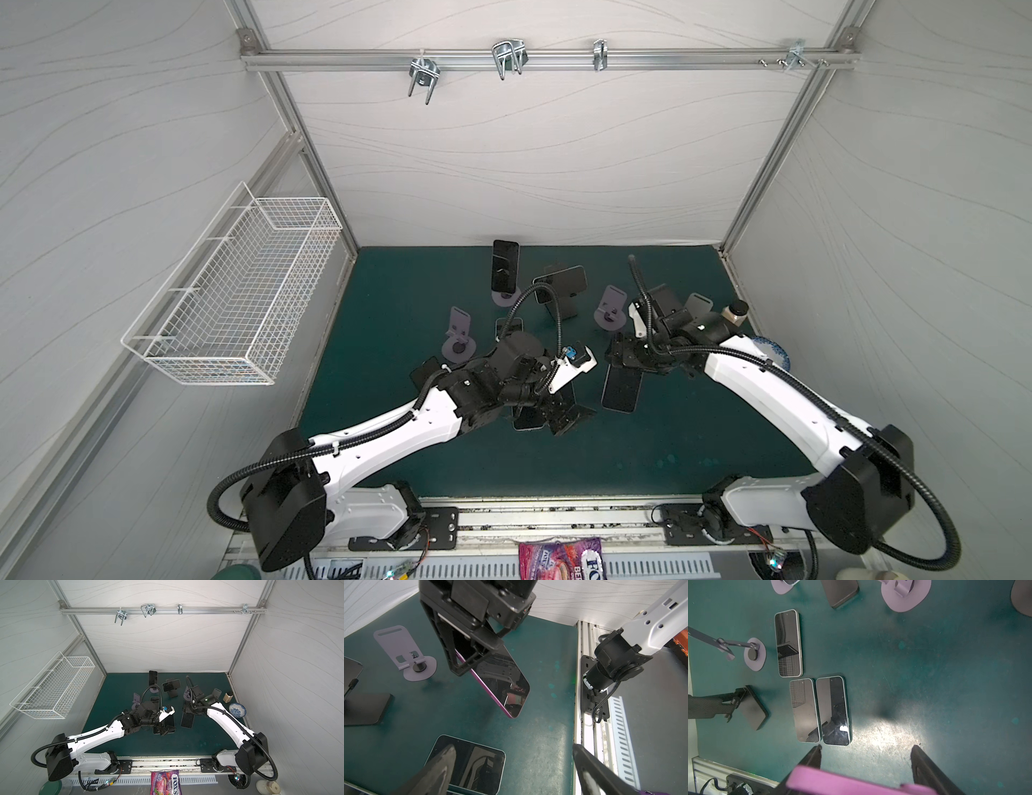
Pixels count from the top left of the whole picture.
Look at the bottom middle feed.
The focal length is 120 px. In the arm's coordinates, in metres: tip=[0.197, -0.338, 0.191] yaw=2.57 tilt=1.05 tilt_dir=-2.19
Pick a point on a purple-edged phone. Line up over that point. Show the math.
Purple-edged phone: at (504, 686)
Where the gripper would land: (506, 762)
Gap right in the picture ≈ -0.009 m
Gap up in the picture ≈ 0.084 m
Picture right, in the arm's axes = (cos(yaw), sin(yaw)) = (cos(2.57), sin(2.57)) = (-0.841, 0.541)
Picture up, in the arm's axes = (-sin(yaw), cos(yaw)) = (-0.541, -0.841)
Move = gap right · picture right + gap up · picture up = -0.009 · (-0.841, 0.541) + 0.084 · (-0.541, -0.841) = (-0.038, -0.076) m
New position = tip + move = (0.197, -0.338) + (-0.038, -0.076) = (0.159, -0.414) m
Distance to move = √((-0.038)² + (-0.076)²) = 0.085 m
Already lined up (within 0.02 m)? 0.085 ≥ 0.02, so no
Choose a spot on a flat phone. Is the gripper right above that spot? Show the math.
Flat phone: at (472, 765)
Where the gripper would land: (506, 762)
Gap right in the picture ≈ -0.065 m
Gap up in the picture ≈ -0.005 m
Picture right, in the arm's axes = (cos(yaw), sin(yaw)) = (cos(2.57), sin(2.57)) = (-0.841, 0.541)
Picture up, in the arm's axes = (-sin(yaw), cos(yaw)) = (-0.541, -0.841)
Move = gap right · picture right + gap up · picture up = -0.065 · (-0.841, 0.541) + (-0.005) · (-0.541, -0.841) = (0.057, -0.031) m
New position = tip + move = (0.197, -0.338) + (0.057, -0.031) = (0.254, -0.369) m
Distance to move = √(0.057² + (-0.031)²) = 0.065 m
Lined up (within 0.02 m)? 0.065 ≥ 0.02, so no
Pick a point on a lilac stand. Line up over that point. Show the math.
Lilac stand: at (405, 654)
Where the gripper would land: (506, 762)
Gap right in the picture ≈ -0.239 m
Gap up in the picture ≈ 0.200 m
Picture right, in the arm's axes = (cos(yaw), sin(yaw)) = (cos(2.57), sin(2.57)) = (-0.841, 0.541)
Picture up, in the arm's axes = (-sin(yaw), cos(yaw)) = (-0.541, -0.841)
Move = gap right · picture right + gap up · picture up = -0.239 · (-0.841, 0.541) + 0.200 · (-0.541, -0.841) = (0.093, -0.297) m
New position = tip + move = (0.197, -0.338) + (0.093, -0.297) = (0.290, -0.635) m
Distance to move = √(0.093² + (-0.297)²) = 0.311 m
Already lined up (within 0.02 m)? 0.311 ≥ 0.02, so no
